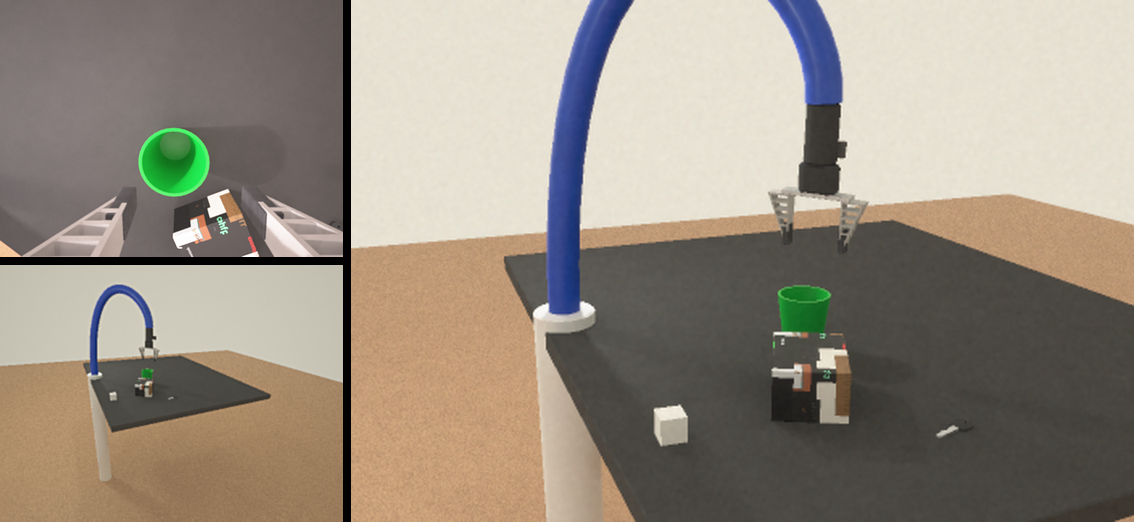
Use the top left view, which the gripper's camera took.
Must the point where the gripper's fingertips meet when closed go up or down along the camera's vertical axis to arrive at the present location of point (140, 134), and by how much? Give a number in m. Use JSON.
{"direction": "up", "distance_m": 0.036}

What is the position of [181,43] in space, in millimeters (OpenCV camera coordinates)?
(14, -116, 244)

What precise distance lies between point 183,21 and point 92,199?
292 millimetres

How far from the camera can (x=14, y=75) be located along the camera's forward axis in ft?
0.848

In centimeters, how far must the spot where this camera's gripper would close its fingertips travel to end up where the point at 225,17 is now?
23.4

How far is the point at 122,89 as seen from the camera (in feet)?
0.837

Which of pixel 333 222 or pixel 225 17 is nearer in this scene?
pixel 225 17

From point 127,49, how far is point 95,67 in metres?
0.052

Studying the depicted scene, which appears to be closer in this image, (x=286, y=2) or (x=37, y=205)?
(x=286, y=2)

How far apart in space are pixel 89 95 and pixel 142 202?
17.9 cm

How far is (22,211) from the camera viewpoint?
0.942 ft

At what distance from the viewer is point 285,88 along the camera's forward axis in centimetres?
24.6

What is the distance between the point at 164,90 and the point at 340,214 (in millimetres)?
318

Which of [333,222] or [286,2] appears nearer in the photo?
[286,2]

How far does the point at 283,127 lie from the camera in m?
0.253

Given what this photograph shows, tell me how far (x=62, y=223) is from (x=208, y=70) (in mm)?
326

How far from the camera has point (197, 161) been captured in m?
0.210

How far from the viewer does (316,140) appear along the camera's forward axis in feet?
0.833

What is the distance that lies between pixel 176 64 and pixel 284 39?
146 millimetres

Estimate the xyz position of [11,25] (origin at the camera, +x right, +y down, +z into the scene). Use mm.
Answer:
(-222, -142, 250)

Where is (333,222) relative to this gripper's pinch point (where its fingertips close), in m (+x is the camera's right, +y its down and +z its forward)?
(0.228, 0.095, 0.149)

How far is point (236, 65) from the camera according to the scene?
0.803ft

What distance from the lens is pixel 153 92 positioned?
254mm

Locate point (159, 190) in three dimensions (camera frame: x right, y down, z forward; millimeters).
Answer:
(-12, 64, 186)

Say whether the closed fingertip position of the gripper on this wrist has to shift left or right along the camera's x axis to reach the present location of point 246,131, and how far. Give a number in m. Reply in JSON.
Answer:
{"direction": "right", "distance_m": 0.096}
